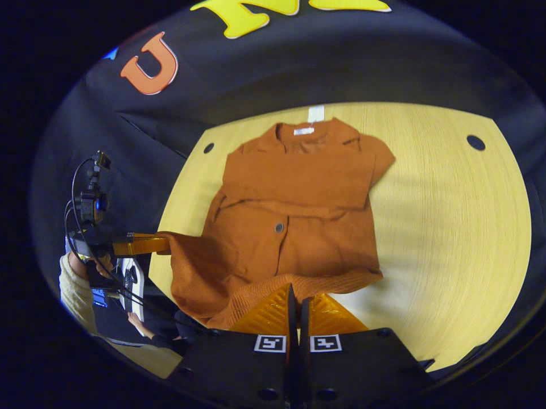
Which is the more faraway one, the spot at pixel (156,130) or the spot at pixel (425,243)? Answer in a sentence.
The spot at pixel (156,130) is the more distant one.
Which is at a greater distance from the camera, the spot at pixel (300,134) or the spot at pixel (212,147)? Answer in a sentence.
The spot at pixel (212,147) is the farther one.
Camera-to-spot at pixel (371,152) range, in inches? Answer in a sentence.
That's 12.3 inches.
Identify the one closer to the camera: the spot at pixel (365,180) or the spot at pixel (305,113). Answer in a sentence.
The spot at pixel (365,180) is nearer the lens.
